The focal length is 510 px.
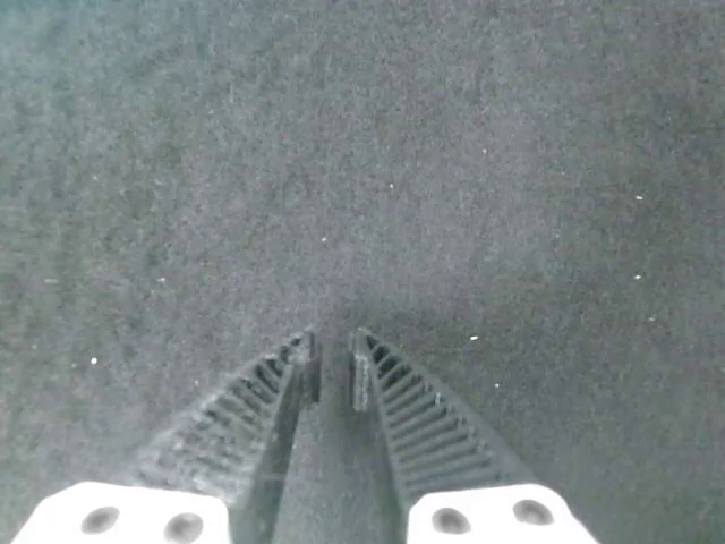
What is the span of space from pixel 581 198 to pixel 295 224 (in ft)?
0.27

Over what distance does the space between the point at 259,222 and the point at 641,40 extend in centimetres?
12.5

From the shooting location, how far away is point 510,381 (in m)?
0.14

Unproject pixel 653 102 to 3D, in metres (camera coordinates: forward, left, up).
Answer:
(0.151, -0.082, 0.050)

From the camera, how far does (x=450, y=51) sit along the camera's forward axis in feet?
0.49

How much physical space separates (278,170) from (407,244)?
4.2 centimetres

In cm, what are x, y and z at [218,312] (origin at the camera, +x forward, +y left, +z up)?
(14.0, 4.3, -1.1)

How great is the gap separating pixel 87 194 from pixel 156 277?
0.099 ft

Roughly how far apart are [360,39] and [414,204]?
2.01 inches

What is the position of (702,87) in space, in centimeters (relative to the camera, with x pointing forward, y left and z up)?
(15.2, -9.8, 5.5)

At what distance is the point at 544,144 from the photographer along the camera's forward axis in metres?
0.15

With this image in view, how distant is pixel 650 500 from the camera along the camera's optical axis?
0.14 m

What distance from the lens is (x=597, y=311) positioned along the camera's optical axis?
144 millimetres

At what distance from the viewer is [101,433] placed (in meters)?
0.14

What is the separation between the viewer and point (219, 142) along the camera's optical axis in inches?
5.69

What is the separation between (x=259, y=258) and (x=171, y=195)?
30 mm

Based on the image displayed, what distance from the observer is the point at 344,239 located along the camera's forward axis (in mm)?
143

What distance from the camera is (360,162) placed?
5.73 inches
